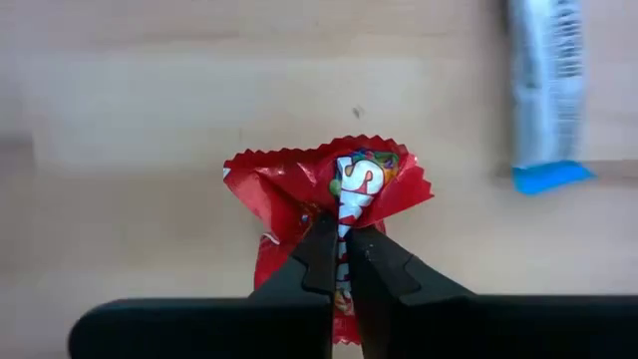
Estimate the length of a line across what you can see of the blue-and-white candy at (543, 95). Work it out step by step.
Real size: about 2.9 cm
Edges: (513, 97), (583, 93)
Size in pixels = sqrt((583 - 513)^2 + (97 - 93)^2) = 70 px
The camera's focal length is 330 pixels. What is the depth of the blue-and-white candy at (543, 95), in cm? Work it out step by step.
Depth = focal length * real size / size in pixels = 330 * 2.9 / 70 = 13.7 cm
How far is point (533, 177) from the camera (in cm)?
13.6
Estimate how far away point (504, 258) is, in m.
0.153
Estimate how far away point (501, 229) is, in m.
0.151
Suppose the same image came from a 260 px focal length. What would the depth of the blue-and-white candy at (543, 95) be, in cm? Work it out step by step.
Depth = focal length * real size / size in pixels = 260 * 2.9 / 70 = 10.8 cm
